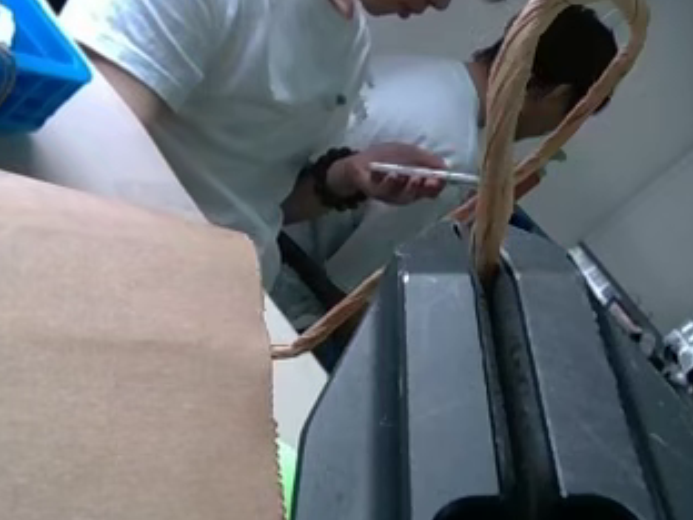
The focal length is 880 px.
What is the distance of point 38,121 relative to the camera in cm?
55.1

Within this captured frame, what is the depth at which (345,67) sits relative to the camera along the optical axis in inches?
43.44

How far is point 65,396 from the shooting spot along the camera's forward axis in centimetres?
17.7

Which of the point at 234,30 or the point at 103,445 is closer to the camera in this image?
the point at 103,445

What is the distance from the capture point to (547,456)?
0.064 m

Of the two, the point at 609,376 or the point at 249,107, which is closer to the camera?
the point at 609,376

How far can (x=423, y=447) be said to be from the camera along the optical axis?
0.209ft

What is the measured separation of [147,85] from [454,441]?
842 millimetres

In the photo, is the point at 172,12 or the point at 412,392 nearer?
the point at 412,392

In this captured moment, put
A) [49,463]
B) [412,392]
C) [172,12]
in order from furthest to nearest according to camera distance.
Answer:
1. [172,12]
2. [49,463]
3. [412,392]

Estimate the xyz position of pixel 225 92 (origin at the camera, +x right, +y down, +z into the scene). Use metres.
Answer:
(-0.130, -0.184, 0.956)

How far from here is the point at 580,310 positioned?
0.250 ft

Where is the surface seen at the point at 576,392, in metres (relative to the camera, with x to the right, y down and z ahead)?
(0.018, 0.010, 0.068)

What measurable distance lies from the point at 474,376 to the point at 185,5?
873 mm

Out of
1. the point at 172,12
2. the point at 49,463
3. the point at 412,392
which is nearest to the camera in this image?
the point at 412,392

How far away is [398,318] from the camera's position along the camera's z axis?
2.94 inches

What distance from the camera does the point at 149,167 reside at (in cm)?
71.2

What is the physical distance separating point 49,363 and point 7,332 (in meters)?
0.011

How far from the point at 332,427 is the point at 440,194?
40.77 inches

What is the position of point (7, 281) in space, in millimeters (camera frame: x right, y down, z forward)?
(-70, 4, 187)

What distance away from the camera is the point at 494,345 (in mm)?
76

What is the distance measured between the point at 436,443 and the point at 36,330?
0.456 ft

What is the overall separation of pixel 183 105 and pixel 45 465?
0.798m
